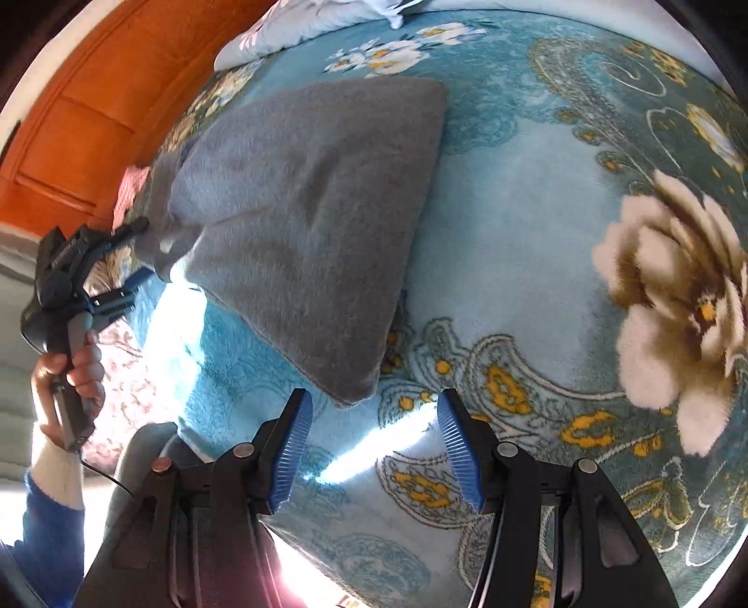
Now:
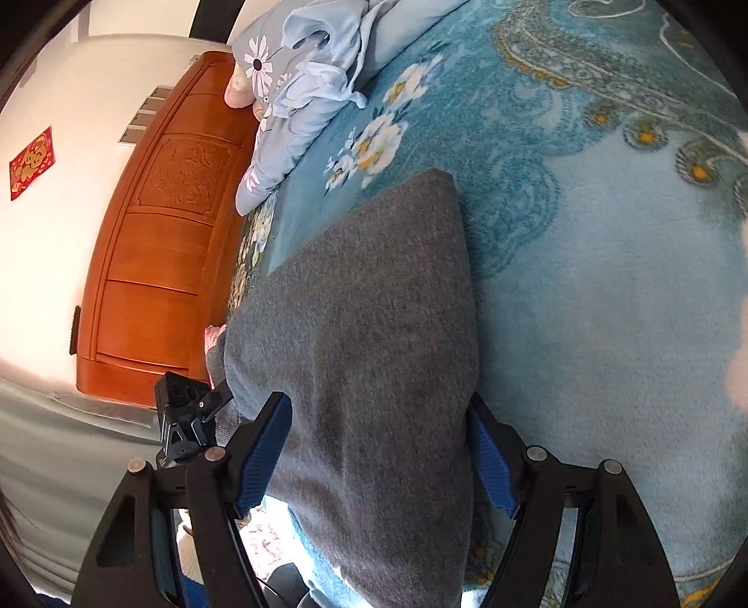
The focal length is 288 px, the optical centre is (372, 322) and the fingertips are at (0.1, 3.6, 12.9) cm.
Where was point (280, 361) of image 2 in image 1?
[269, 150]
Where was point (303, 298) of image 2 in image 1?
[310, 112]
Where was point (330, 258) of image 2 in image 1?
[344, 96]
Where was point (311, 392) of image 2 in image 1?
[302, 166]
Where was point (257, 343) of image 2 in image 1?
[246, 138]
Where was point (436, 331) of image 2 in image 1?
[413, 155]
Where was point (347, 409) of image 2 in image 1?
[334, 178]
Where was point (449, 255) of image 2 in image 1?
[434, 126]
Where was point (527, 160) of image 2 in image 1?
[504, 110]
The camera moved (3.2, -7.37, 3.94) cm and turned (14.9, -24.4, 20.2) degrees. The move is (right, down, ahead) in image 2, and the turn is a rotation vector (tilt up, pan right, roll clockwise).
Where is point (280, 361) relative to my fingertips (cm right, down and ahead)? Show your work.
Same point in image 1: (269, 150)
Lens distortion: too large to triangulate
Estimated depth ≈ 16.1 cm
Right of the camera ≈ -5.4 cm
Down from the camera ≈ 2.3 cm
From the fingertips = (right, down, depth) - fingertips = (-5.4, 2.3, 16.1) - (0.1, 3.6, 12.9) = (-5.5, -1.3, 3.2) cm
Would closing now pinch that exact spot? no
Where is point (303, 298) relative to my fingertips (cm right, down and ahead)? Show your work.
Same point in image 1: (310, 112)
Lens distortion: too large to triangulate
Estimated depth ≈ 15.5 cm
Right of the camera = (x - centre x) × depth / focal length = (303 - 372) × 15.5 / 288 = -3.7 cm
Down from the camera = (y - centre y) × depth / focal length = (298 - 322) × 15.5 / 288 = -1.3 cm
From the fingertips = (right, down, depth) - fingertips = (-3.7, -1.3, 15.5) - (0.1, 3.6, 12.9) = (-3.8, -4.9, 2.6) cm
Would closing now pinch that exact spot? no
